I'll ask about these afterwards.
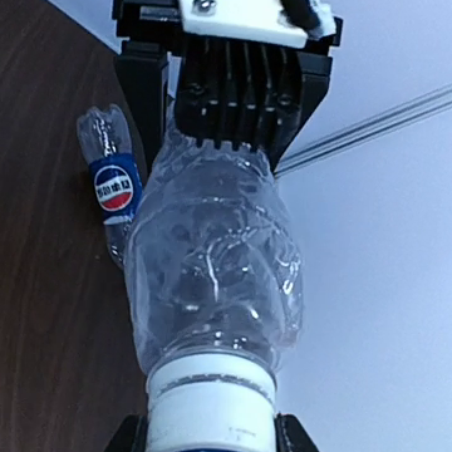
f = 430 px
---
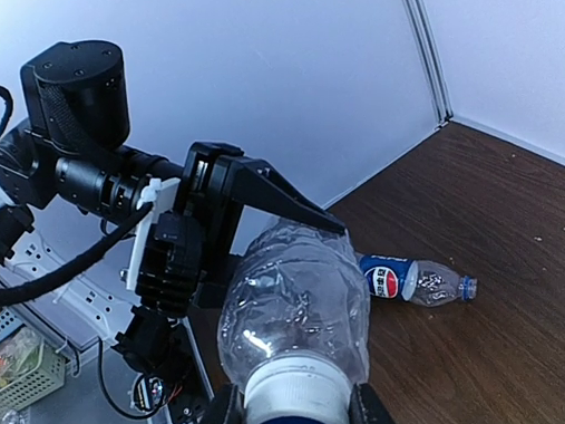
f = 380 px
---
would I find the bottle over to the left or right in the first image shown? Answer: left
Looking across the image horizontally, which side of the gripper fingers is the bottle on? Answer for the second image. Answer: right
